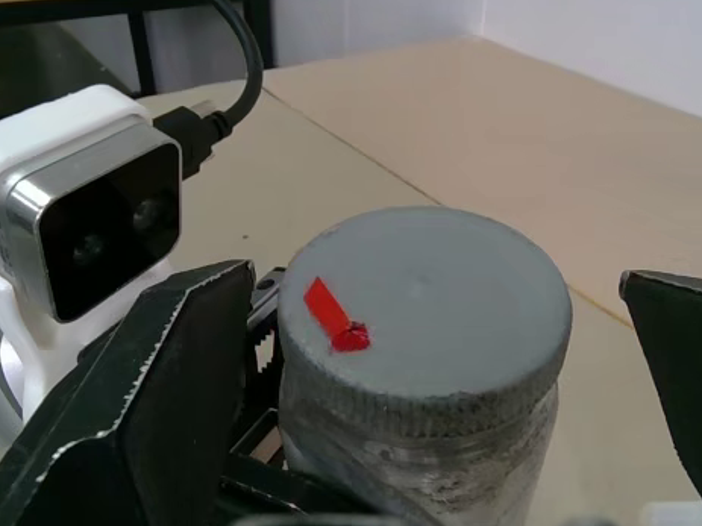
1. Let me know whether the point at (23, 243) is farther from the camera than 20 cm. (Y/N)
N.
2. Estimate the camera's range to the point at (293, 455).
About 13.0 cm.
3. So how far away from us is the point at (526, 323) in this picture?
About 10.3 cm.
